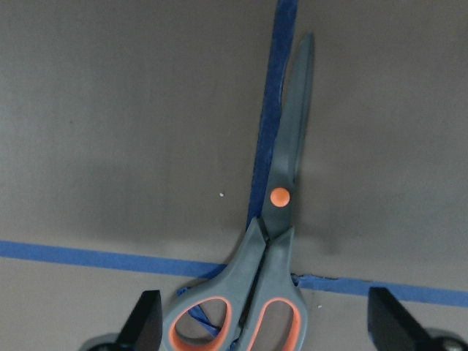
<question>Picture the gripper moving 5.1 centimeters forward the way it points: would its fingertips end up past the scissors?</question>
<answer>yes</answer>
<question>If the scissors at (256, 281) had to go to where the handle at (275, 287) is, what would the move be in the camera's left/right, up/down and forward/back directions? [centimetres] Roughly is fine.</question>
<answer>1 centimeter to the right, 0 centimeters down, 0 centimeters back</answer>
